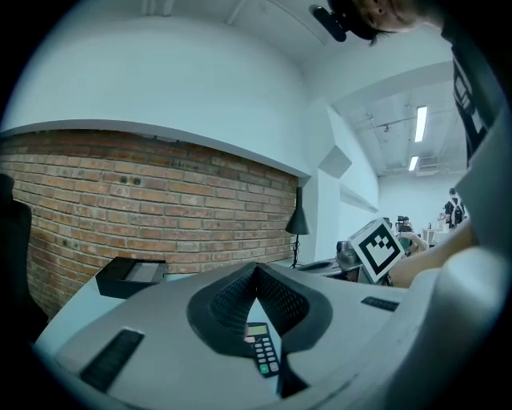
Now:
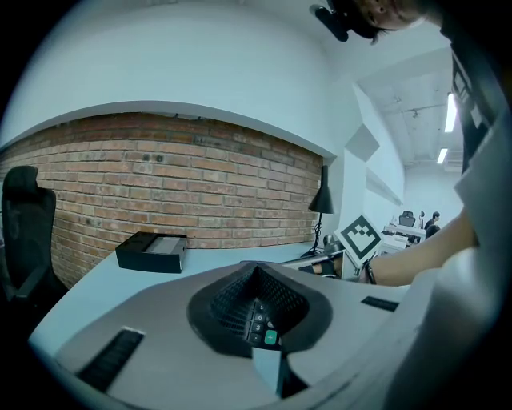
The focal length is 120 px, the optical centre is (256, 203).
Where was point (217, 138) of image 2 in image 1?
[195, 161]
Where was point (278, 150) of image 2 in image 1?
[255, 172]
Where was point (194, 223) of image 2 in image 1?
[173, 248]
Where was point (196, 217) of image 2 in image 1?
[174, 242]
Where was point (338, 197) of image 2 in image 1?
[313, 215]
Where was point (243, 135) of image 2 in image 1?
[221, 159]
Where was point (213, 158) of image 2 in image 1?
[190, 181]
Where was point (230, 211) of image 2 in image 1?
[209, 235]
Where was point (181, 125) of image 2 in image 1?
[159, 147]
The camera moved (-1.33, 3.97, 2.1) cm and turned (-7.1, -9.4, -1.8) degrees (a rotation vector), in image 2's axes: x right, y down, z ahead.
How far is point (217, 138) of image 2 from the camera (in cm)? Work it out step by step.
Match in image 1: (195, 161)
Lens distortion: too large to triangulate
Estimated depth ≈ 55.8 cm
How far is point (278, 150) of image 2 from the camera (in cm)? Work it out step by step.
Match in image 1: (255, 172)
Lens distortion: small
With the camera's turn undone = (255, 172) rotated by (7.1, 9.4, 1.8) degrees = (277, 155)
Disparity in y = 155 − 150 = 5 px, too small to triangulate
Estimated depth ≈ 70.2 cm
